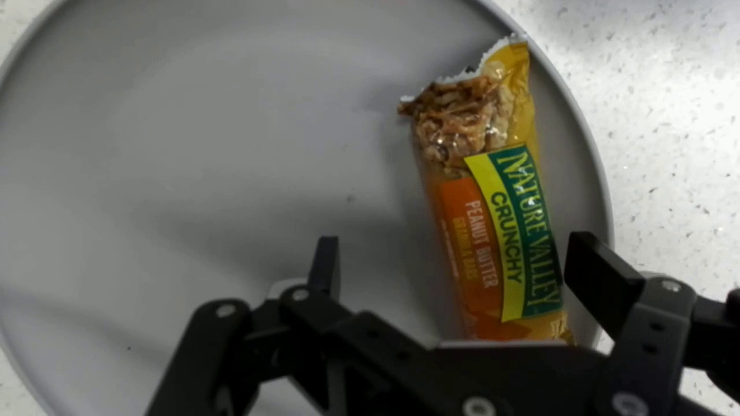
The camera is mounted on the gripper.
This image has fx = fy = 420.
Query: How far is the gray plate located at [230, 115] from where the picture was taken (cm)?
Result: 17.2 centimetres
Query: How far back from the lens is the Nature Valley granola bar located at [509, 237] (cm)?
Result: 15.3 centimetres
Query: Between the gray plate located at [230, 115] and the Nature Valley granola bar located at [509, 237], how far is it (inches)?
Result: 4.7 inches
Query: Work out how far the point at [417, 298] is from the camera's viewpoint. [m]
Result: 0.187 metres
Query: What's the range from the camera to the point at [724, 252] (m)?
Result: 0.180 metres
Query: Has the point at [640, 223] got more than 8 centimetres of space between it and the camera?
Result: yes
